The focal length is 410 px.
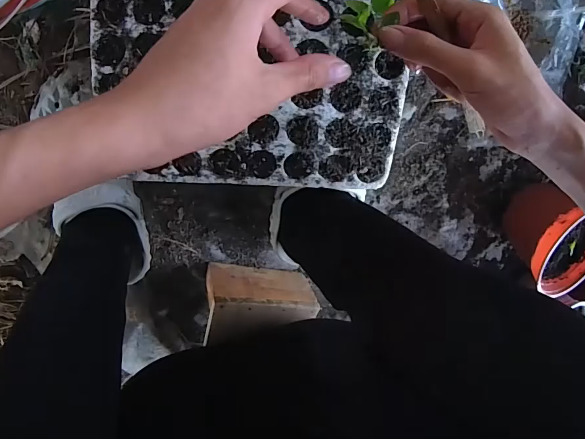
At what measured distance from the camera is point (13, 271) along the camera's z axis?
47.9cm

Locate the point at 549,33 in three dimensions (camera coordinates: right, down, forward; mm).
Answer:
(355, -263, 440)

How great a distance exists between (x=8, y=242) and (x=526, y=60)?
0.604 m

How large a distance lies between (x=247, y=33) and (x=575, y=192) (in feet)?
0.817

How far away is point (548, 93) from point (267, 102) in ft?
0.589

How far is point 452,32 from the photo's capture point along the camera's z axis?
246mm

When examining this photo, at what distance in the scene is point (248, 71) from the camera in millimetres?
195

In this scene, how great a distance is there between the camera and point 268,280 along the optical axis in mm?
590

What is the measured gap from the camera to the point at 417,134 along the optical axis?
53.0 cm

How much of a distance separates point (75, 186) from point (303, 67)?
0.140 meters

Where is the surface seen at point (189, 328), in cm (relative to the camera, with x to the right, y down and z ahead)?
(-17.2, 18.0, 64.1)

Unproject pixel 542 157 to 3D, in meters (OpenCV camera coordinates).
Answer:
(0.176, -0.045, 0.245)

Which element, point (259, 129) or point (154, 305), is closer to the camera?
point (259, 129)

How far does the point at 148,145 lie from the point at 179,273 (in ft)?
1.408

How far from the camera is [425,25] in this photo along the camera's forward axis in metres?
0.244

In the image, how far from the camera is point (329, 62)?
0.236 metres

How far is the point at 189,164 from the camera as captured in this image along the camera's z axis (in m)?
0.364

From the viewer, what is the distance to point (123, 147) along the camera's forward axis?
0.562 ft

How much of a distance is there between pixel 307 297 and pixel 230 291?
11.4 cm
